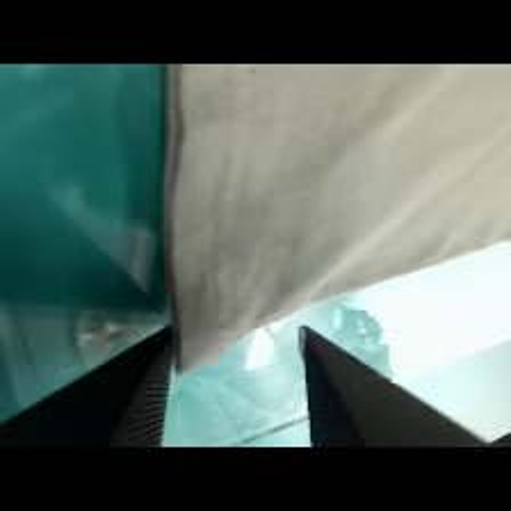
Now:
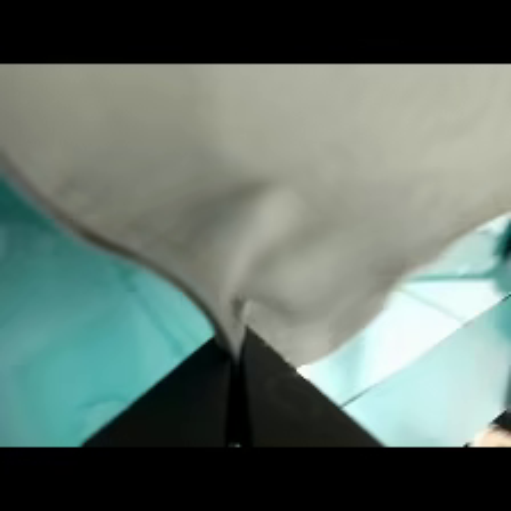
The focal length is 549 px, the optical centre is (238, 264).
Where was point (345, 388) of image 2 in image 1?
[478, 334]
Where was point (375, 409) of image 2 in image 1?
[488, 367]
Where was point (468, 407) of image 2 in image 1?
out of view
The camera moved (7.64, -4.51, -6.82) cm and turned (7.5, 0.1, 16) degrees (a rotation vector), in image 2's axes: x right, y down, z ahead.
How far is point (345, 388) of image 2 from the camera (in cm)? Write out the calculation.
Same point in image 1: (478, 334)
Lens distortion: small
With the camera's turn undone = (478, 334) rotated by (-7.5, -0.1, -16) degrees = (501, 337)
Parallax in x = 501 - 345 = 156 px
Pixels from centre = 501 - 238 = 263 px
Depth = (focal length · move right - pixels from centre · move ahead) / parallax = (549 · 7.64 - 263 · (-6.82)) / 156 = (4194.36 - (-1793.66)) / 156 = 5988.02 / 156 = 38.4 cm
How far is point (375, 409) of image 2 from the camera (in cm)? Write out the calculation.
Same point in image 1: (488, 367)
Lens distortion: small
With the camera's turn undone = (488, 367) rotated by (-7.5, -0.1, -16) degrees = (522, 367)
Parallax in x = 522 - 375 = 147 px
Pixels from centre = 522 - 238 = 284 px
Depth = (focal length · move right - pixels from centre · move ahead) / parallax = (549 · 7.64 - 284 · (-6.82)) / 147 = (4194.36 - (-1936.88)) / 147 = 6131.24 / 147 = 41.7 cm
